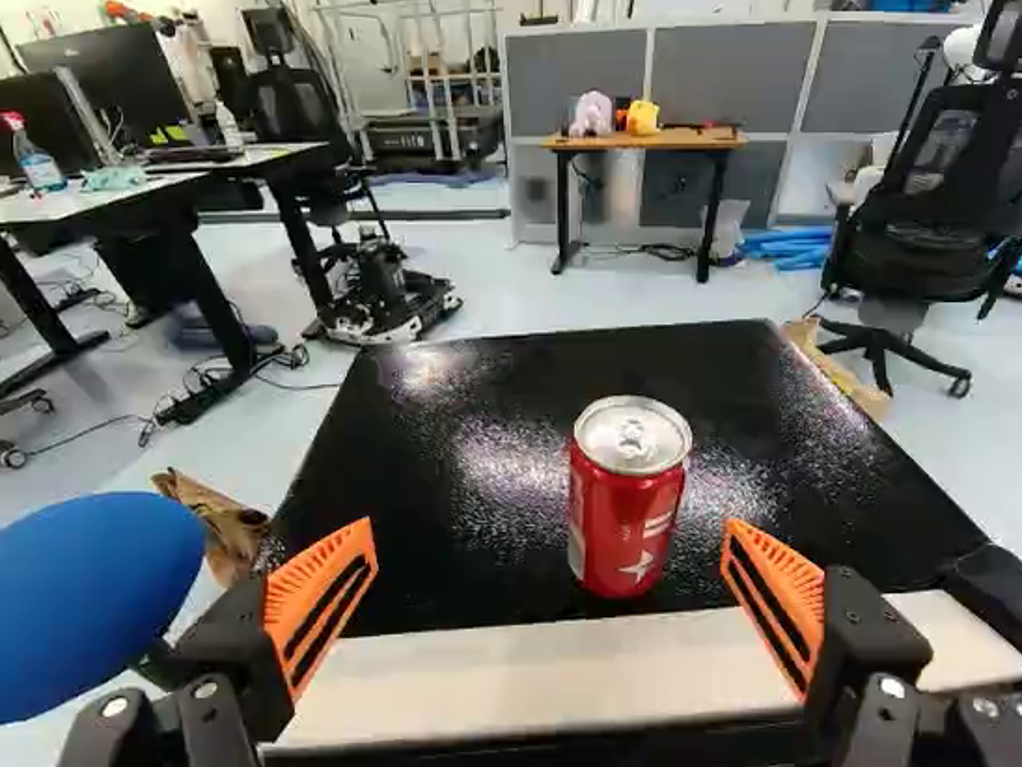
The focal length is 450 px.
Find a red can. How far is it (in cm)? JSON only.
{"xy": [631, 441], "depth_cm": 20.4}
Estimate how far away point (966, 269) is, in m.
1.423
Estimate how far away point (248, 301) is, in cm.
273.5
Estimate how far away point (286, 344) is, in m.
2.265
